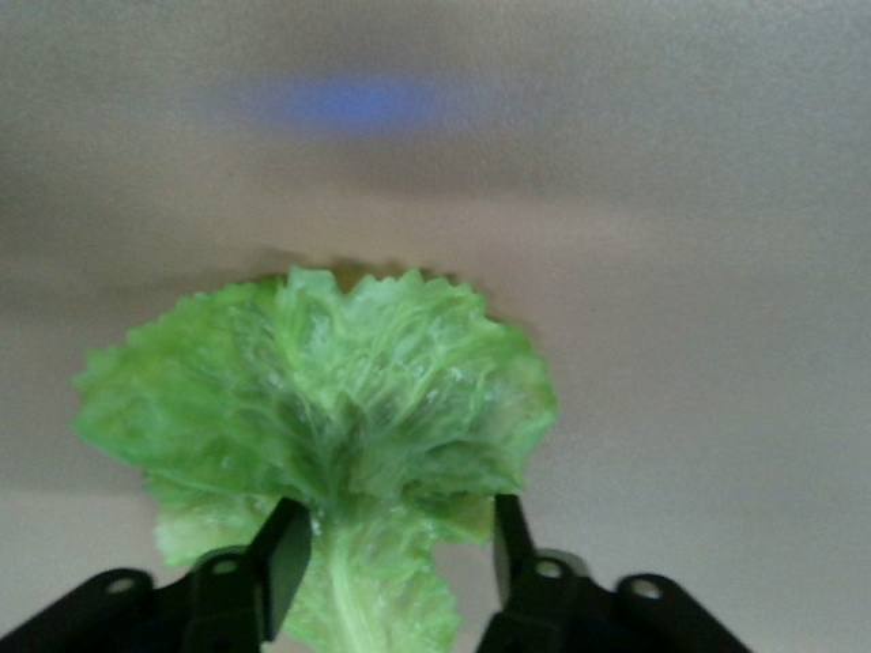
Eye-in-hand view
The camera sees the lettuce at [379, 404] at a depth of 122 mm.
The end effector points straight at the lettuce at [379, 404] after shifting 3 mm to the left and 47 mm up.
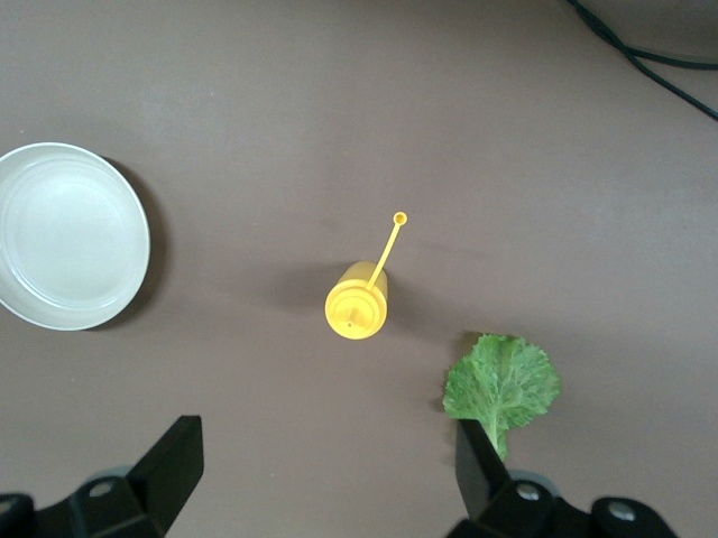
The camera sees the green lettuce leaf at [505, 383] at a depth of 458 mm.
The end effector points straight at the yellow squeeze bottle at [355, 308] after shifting 7 mm to the right and 14 mm up.
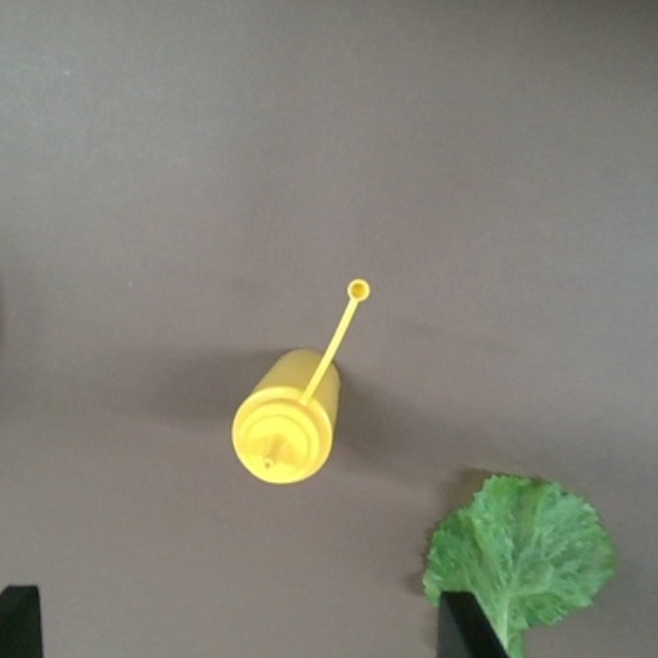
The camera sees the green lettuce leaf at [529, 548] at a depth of 442 mm.
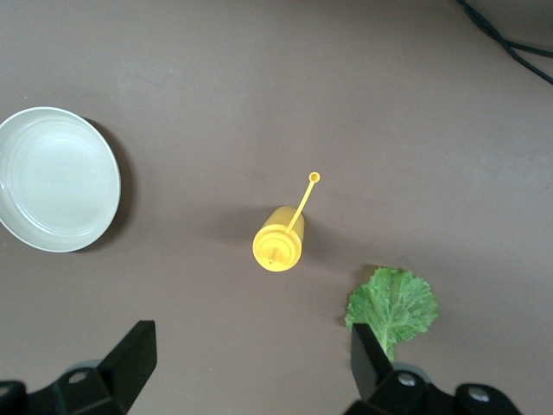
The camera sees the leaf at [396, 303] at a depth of 445 mm.
